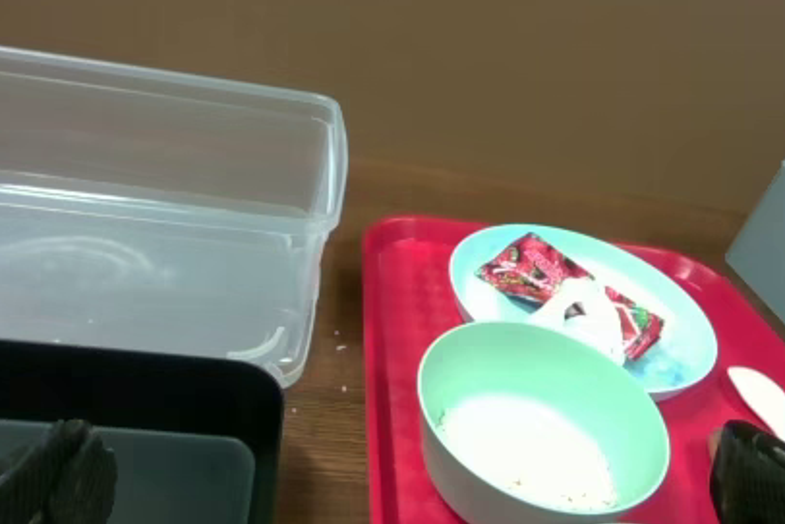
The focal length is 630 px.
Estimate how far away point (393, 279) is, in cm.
44.1
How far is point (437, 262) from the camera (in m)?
0.470
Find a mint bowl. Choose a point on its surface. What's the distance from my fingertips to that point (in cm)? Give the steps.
Where the fingertips would meet: pixel (407, 454), depth ≈ 9.5 cm
Mint bowl: pixel (544, 434), depth ≈ 33.3 cm
Ahead = object depth - fingertip depth = 33.3 - 9.5 = 23.8 cm
Right of the fingertips ≈ 7.1 cm
Down from the fingertips ≈ 7.3 cm
Distance = sqrt(ahead^2 + right^2 + down^2) = sqrt(23.8^2 + 7.1^2 + 7.3^2) = 25.9 cm
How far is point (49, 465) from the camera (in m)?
0.080
